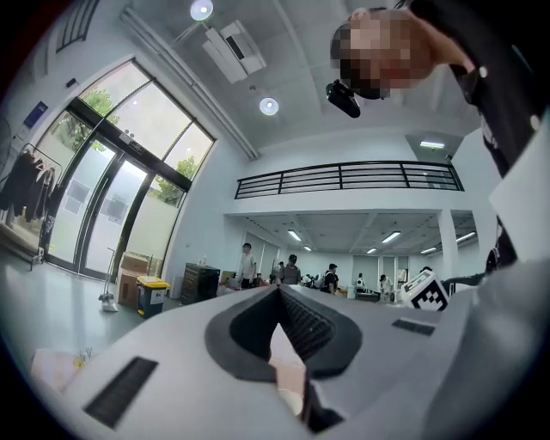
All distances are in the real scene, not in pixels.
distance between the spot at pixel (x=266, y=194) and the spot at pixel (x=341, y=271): 5.18m.
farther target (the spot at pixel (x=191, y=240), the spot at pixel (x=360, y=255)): The spot at pixel (x=360, y=255).
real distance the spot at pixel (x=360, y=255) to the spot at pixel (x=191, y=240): 7.06m.
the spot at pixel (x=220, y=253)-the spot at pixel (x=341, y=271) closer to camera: The spot at pixel (x=220, y=253).
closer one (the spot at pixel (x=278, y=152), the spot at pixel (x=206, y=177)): The spot at pixel (x=206, y=177).
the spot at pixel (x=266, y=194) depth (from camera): 3.64m.
